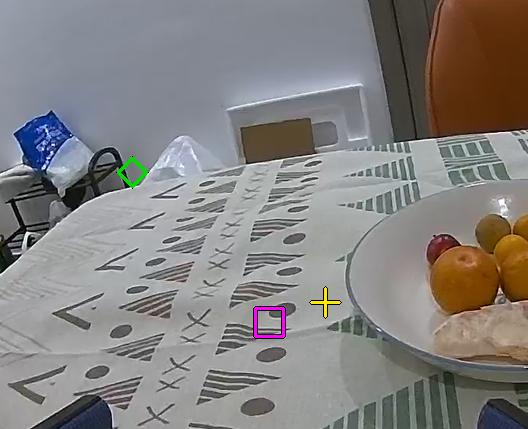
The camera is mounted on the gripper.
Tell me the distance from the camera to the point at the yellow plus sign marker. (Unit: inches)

14.9

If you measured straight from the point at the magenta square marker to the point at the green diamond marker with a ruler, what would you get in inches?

72.8

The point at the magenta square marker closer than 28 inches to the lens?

Yes.

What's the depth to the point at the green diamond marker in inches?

84.3

